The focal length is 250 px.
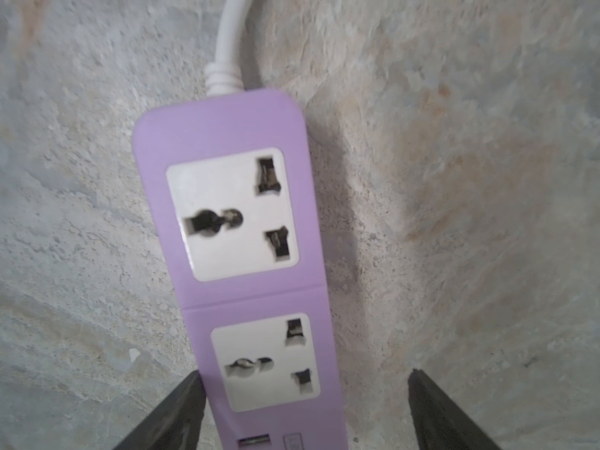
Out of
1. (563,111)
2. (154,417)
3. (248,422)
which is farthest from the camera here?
(563,111)

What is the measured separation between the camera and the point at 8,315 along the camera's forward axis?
114mm

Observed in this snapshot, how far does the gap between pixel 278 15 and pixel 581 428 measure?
0.861 ft

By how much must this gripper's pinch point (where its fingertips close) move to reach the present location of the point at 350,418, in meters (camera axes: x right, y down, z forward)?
(0.025, 0.044, 0.041)

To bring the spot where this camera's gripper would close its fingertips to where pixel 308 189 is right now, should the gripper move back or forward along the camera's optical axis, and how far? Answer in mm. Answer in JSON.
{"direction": "back", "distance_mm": 20}

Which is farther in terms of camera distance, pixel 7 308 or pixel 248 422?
pixel 7 308

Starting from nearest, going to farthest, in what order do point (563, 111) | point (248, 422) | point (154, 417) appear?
1. point (154, 417)
2. point (248, 422)
3. point (563, 111)

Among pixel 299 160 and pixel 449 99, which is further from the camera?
pixel 449 99

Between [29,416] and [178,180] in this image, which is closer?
[178,180]

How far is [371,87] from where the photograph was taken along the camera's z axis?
0.103 meters

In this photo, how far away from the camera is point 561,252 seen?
12.1cm

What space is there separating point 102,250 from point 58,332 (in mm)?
45

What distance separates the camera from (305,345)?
81 mm

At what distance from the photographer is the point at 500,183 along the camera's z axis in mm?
113

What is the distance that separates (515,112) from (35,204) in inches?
7.97

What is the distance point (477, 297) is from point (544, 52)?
0.102m

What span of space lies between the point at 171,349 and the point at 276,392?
6.5 cm

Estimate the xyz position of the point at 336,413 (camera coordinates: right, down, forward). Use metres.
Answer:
(0.013, 0.063, 0.087)

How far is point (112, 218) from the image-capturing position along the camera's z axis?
0.108m

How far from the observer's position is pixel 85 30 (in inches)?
3.76

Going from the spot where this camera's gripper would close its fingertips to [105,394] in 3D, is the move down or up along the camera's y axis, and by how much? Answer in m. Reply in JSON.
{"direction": "down", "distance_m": 0.023}

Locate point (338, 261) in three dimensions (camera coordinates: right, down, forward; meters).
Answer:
(0.018, 0.016, 0.116)

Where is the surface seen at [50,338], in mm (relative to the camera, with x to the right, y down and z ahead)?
(-115, 49, 117)

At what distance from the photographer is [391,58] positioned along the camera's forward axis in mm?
102

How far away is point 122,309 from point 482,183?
0.564ft

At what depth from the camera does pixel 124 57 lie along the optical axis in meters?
0.098

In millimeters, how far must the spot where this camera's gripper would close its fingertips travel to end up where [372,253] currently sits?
58
